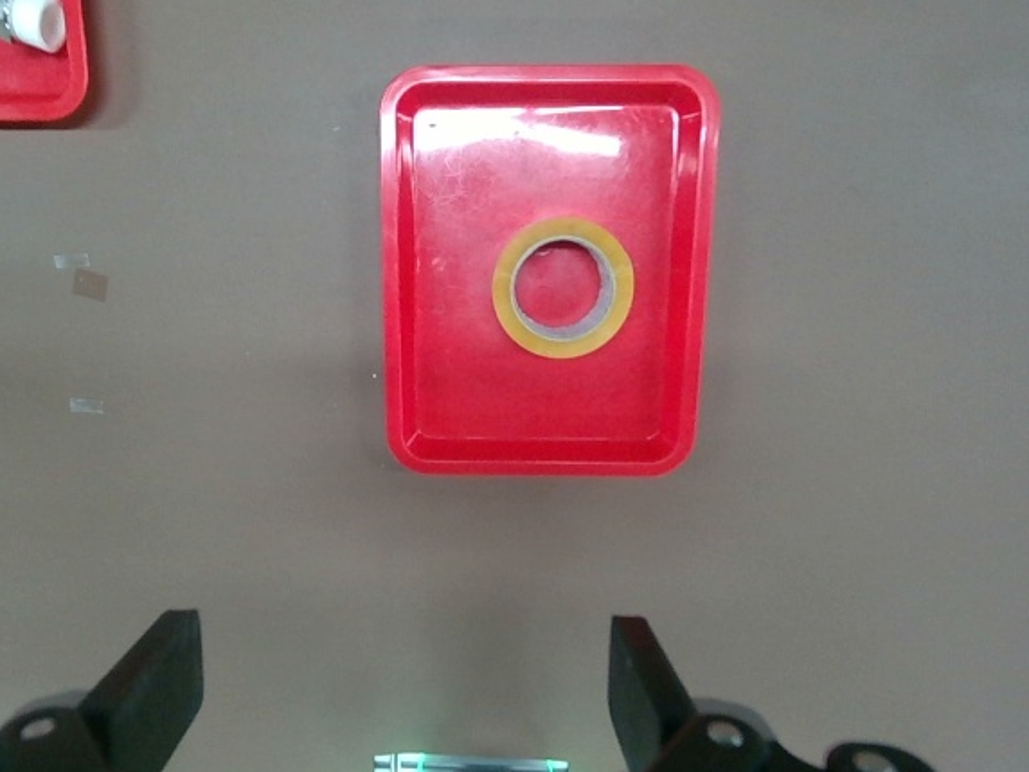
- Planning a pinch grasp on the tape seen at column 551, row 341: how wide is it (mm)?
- From the image, the width of the tape seen at column 551, row 341 is estimated at 114mm.
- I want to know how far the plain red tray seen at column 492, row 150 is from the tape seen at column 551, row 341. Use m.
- The actual distance between the plain red tray seen at column 492, row 150 and the tape seen at column 551, row 341 is close to 0.165m.
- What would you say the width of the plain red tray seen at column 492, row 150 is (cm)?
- The plain red tray seen at column 492, row 150 is roughly 26.5cm across.
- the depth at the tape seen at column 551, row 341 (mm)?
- In this image, the depth of the tape seen at column 551, row 341 is roughly 569mm.
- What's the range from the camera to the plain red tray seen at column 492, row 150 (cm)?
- The depth of the plain red tray seen at column 492, row 150 is 57.4cm.
